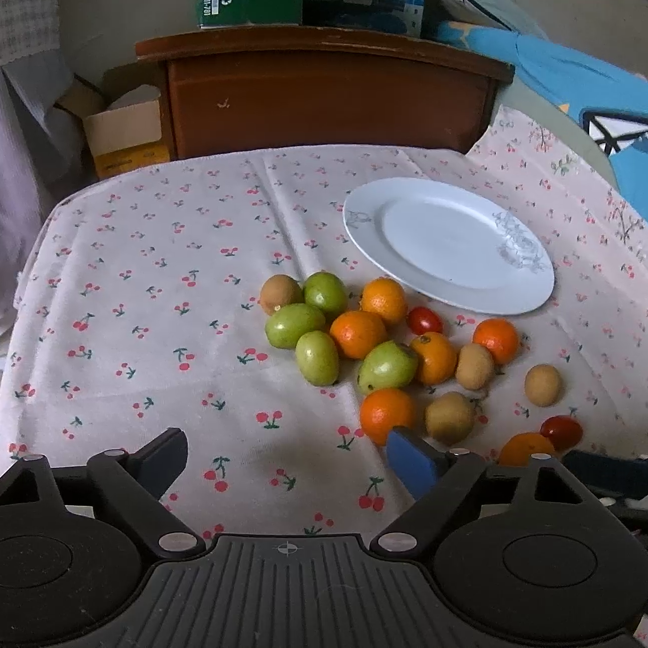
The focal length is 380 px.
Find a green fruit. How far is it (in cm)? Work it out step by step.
Location: (294, 320)
Edges: (268, 340), (316, 308)
Apparent span = √((316 - 268)² + (340 - 308)²) = 58 px
Physical span ≈ 3.4 cm
Distance from the camera = focal length · physical span / apparent span = 380 · 3.4 / 58 = 22.3 cm
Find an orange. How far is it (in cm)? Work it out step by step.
Location: (387, 408)
Edges: (362, 429), (411, 397)
Apparent span = √((411 - 362)² + (429 - 397)²) = 59 px
Physical span ≈ 2.9 cm
Distance from the camera = focal length · physical span / apparent span = 380 · 2.9 / 59 = 18.7 cm
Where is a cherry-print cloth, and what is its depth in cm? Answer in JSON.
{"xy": [138, 334], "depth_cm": 23.6}
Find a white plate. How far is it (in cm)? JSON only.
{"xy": [448, 243], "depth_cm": 30.5}
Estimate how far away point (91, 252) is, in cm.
29.2
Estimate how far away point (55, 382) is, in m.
0.20
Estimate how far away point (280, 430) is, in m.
0.19
